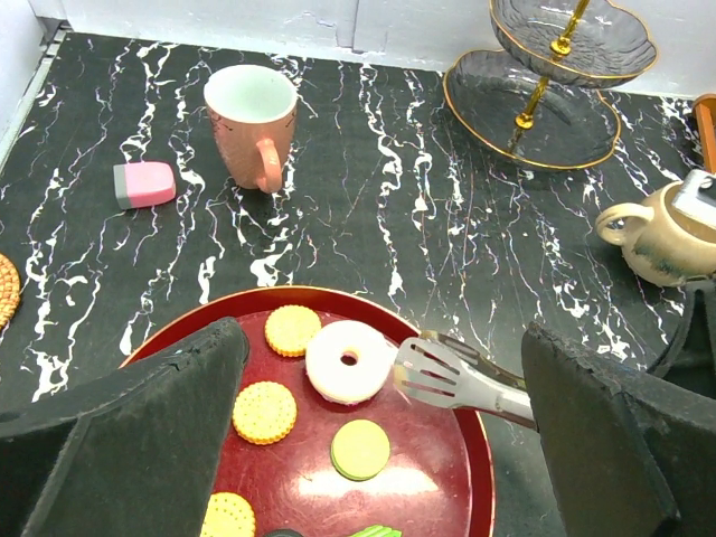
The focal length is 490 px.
Operator: Compared with the red tray located at (478, 449), is the gold three-tier stand located at (483, 94) farther from the camera?
Robot: yes
Operator: Find the depth of the white donut located at (348, 360). A rough figure will do.
Robot: 41 centimetres
Operator: How far would I have to move to get from the point at (337, 91) to the point at (190, 404) in a straight line? A rough figure will do.
Robot: 58 centimetres
Operator: Based on this photo, what's the distance between the red tray located at (478, 449) and the gold three-tier stand located at (483, 94)? A rough figure will do.
Robot: 48 centimetres
Operator: Of the point at (190, 404) and the point at (445, 176), which lies nearer to the camera?
Robot: the point at (190, 404)
Operator: does the point at (516, 357) sit closer to the lens than the point at (337, 91) does
Robot: yes
